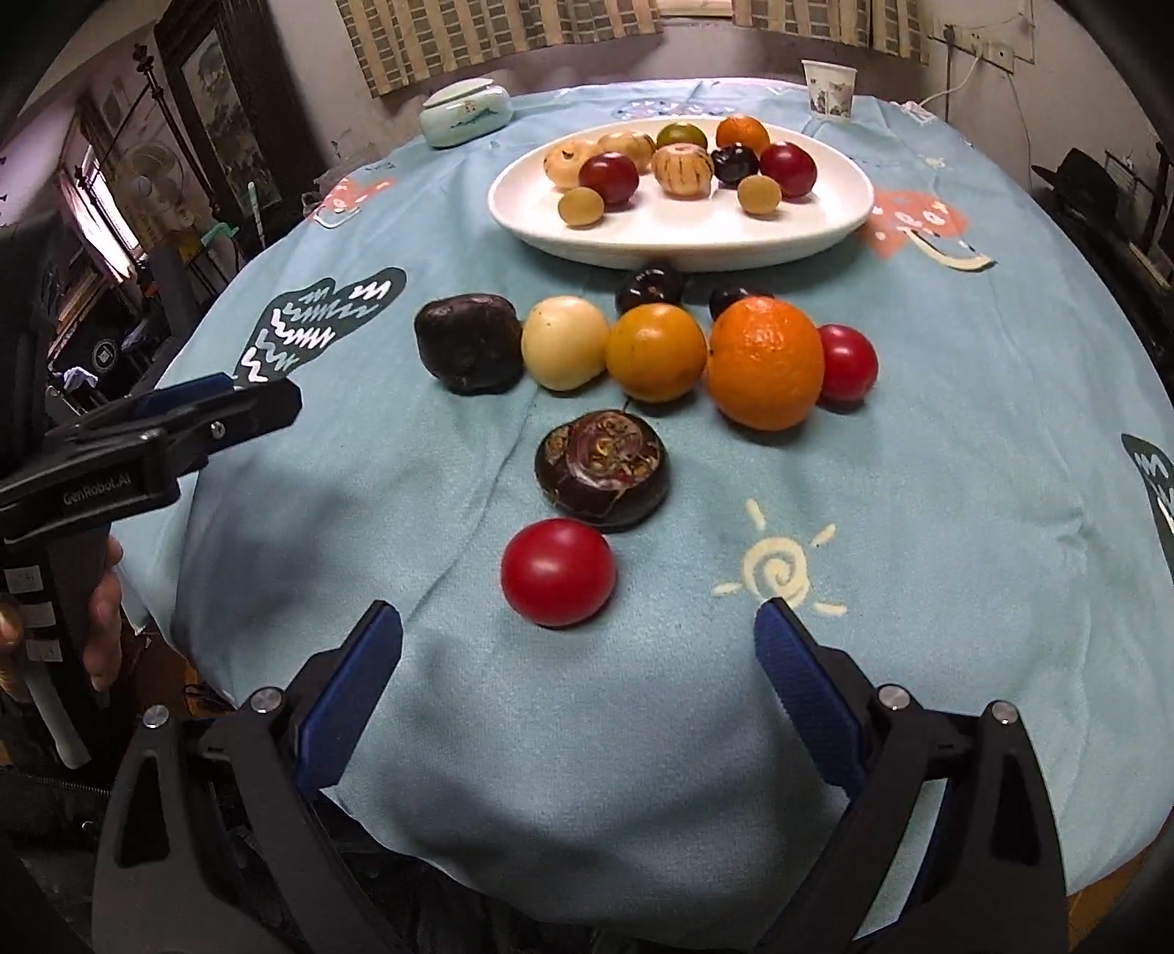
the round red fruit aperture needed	0.033 meters
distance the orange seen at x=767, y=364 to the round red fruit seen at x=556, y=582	0.091 meters
